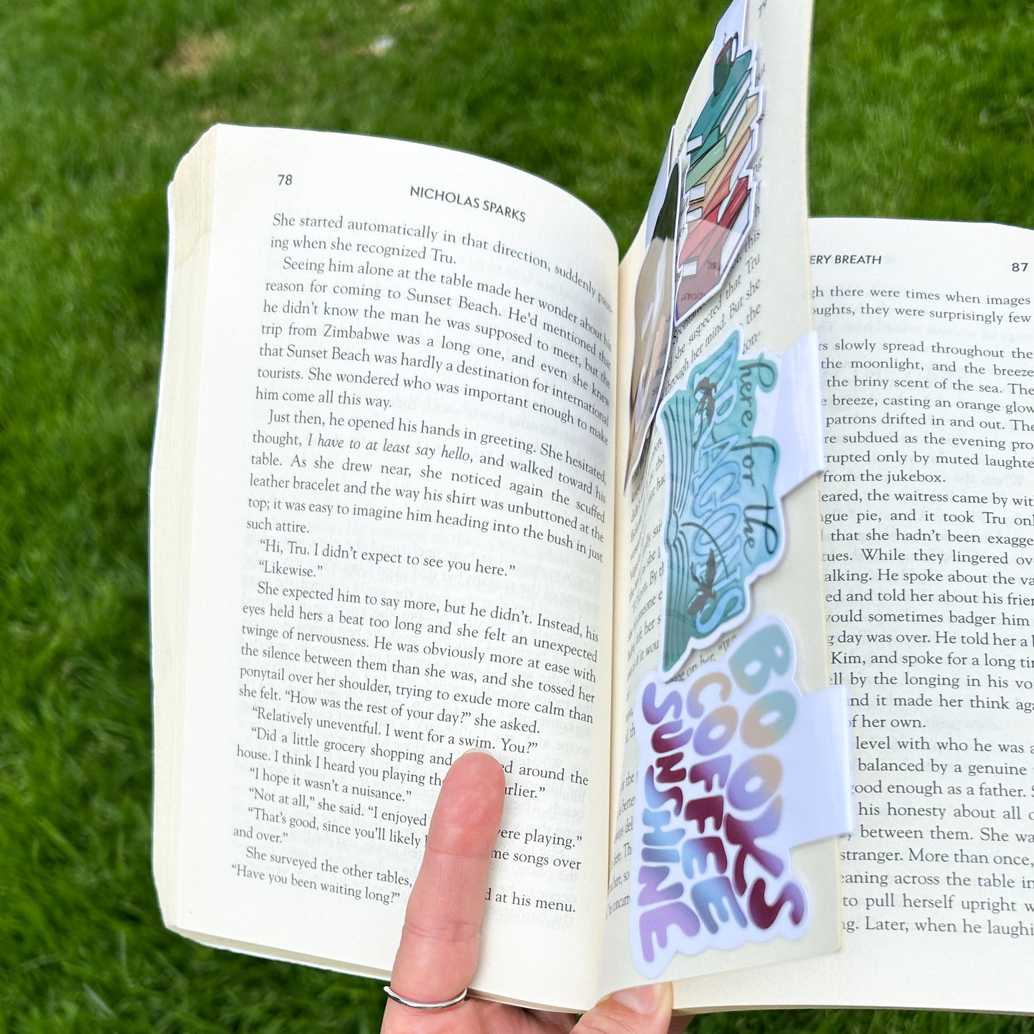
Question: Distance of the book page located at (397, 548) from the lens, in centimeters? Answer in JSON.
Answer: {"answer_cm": 33.5}

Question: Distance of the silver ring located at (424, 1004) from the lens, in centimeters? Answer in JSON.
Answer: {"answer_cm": 31.6}

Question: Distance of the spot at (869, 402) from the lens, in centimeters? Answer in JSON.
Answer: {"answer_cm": 35.4}

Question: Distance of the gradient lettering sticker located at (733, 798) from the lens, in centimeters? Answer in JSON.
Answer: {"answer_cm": 28.6}

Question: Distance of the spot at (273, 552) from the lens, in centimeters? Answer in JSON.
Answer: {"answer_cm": 34.0}

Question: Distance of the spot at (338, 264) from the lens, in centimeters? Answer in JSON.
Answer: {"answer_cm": 34.6}

